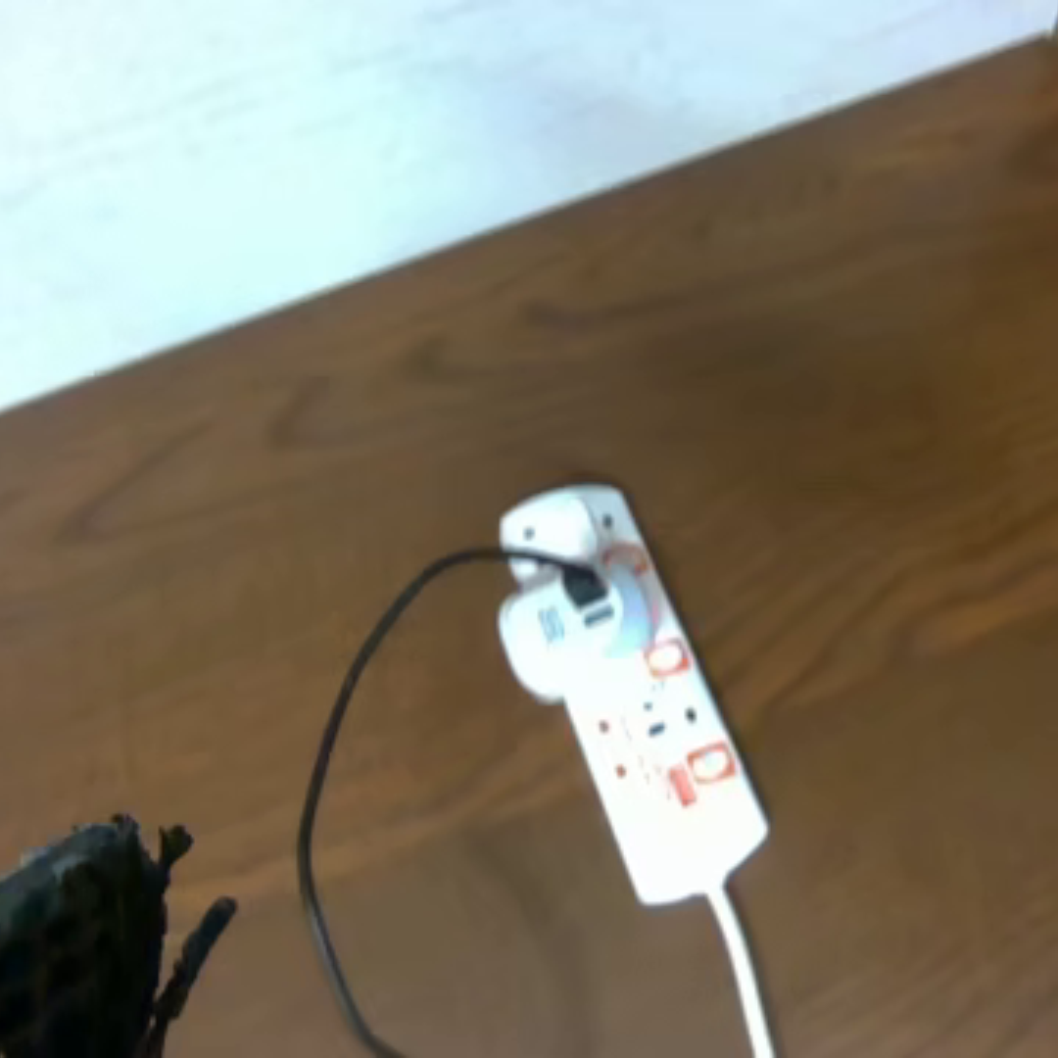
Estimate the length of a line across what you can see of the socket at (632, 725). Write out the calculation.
True size ≈ 21.2 cm
Endpoints: (532, 501), (708, 895)
Size in pixels = √((708 - 532)² + (895 - 501)²) = 432 px
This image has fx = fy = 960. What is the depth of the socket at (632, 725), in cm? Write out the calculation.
Distance from the camera = focal length × true size / size in pixels = 960 × 21.2 / 432 = 47.1 cm
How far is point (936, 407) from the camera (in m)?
0.543
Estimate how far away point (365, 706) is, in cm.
49.8
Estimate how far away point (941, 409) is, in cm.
54.1
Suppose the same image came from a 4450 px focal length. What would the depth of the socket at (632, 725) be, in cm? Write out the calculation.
Distance from the camera = focal length × true size / size in pixels = 4450 × 21.2 / 432 = 218.4 cm
